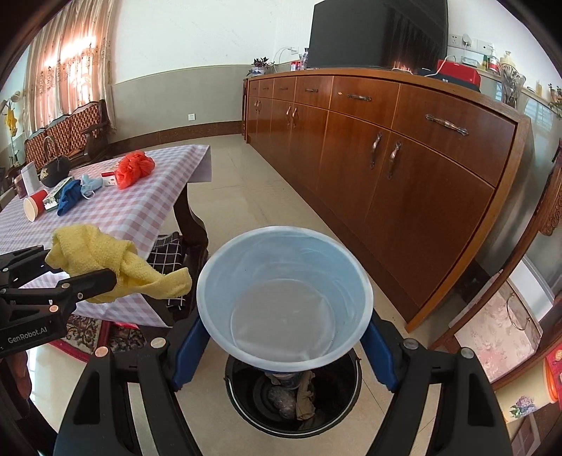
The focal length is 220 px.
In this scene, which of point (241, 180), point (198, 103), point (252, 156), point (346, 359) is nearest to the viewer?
point (346, 359)

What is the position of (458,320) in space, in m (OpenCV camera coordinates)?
(0.560, 0.250, 0.488)

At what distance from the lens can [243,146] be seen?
6.885 feet

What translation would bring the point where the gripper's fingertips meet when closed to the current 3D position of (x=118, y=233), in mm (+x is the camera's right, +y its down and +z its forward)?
(-238, -49, 115)

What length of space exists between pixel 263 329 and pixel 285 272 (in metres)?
0.039

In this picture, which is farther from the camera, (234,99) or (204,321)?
(234,99)

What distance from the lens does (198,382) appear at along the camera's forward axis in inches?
18.80

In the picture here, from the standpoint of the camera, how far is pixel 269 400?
1.508 feet

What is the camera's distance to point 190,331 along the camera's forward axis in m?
0.083

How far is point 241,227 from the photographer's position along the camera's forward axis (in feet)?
3.391

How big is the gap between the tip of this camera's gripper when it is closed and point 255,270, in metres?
0.027

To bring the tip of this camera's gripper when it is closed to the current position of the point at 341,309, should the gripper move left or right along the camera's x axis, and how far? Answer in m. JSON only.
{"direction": "right", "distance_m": 0.033}

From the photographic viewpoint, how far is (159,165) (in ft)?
1.480

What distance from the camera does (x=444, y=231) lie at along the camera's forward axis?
477mm

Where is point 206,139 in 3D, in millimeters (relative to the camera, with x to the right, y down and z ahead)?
(-979, -1303, 2379)

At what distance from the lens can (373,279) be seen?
82.5cm

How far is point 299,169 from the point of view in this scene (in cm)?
123.6

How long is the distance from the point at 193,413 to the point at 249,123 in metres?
2.339

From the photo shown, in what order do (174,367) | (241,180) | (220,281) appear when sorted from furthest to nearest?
1. (241,180)
2. (220,281)
3. (174,367)

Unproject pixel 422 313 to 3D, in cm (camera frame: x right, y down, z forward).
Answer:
(45.8, 23.7, 57.7)

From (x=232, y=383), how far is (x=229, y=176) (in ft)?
4.623

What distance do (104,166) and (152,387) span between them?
2.455 ft

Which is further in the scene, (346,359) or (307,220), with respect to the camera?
(307,220)

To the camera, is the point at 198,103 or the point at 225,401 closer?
the point at 225,401

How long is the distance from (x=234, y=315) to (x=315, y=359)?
0.064m

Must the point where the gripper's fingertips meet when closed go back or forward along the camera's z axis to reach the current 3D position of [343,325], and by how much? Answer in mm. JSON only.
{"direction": "back", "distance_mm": 18}

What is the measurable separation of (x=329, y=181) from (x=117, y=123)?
2751 mm
